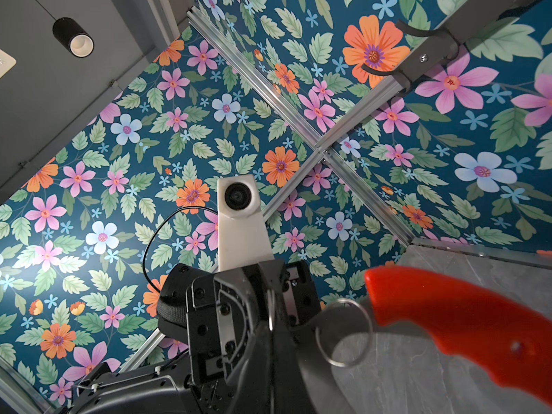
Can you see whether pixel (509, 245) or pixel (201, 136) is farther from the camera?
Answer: Pixel (201, 136)
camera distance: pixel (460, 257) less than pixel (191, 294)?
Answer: No
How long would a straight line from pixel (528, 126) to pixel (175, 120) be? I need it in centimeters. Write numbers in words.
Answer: Seventy-seven centimetres
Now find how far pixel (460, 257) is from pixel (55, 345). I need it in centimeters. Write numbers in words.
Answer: One hundred eight centimetres
